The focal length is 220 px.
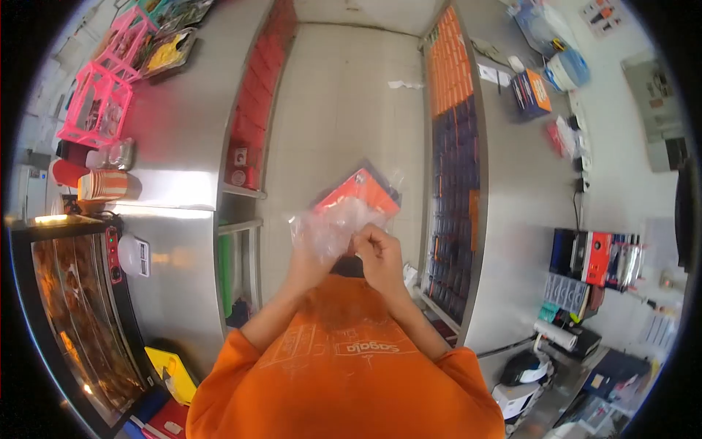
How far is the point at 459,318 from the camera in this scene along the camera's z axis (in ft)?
2.870

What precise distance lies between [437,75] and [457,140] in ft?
1.984

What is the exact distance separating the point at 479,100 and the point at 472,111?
203mm

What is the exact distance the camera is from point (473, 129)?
870 millimetres

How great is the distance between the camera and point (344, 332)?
1.003 feet

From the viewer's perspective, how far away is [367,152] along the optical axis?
147.3 cm

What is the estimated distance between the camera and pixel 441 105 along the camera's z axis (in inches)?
47.35

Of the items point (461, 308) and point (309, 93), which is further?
point (309, 93)

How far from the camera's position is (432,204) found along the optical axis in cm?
130.5

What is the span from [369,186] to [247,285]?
1.160 meters

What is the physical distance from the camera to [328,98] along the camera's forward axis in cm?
145.2

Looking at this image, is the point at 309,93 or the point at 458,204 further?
the point at 309,93

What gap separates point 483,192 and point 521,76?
22.11 inches

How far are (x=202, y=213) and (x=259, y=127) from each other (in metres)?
0.689

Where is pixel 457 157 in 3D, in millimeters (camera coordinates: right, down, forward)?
(525, -301, 1020)

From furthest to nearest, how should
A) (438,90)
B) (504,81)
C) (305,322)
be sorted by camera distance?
(438,90) → (504,81) → (305,322)

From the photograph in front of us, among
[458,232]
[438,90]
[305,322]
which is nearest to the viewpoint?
[305,322]

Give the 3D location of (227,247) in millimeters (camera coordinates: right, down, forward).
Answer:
(-595, 141, 930)

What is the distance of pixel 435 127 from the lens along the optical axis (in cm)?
126.1

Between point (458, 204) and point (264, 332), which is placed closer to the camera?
point (264, 332)

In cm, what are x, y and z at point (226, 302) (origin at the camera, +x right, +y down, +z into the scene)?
(-62.0, 41.8, 90.8)

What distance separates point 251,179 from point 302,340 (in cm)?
104.2

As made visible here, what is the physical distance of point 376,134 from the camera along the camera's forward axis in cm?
150.1
